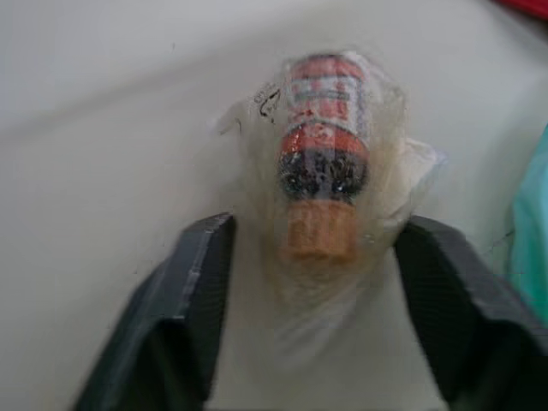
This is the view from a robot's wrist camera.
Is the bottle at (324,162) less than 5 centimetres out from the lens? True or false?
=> False.
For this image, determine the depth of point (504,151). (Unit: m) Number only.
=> 0.116
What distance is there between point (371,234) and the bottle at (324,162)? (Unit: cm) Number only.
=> 2.3
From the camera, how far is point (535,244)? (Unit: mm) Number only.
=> 87
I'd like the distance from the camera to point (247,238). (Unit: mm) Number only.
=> 98
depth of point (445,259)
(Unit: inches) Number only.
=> 2.7
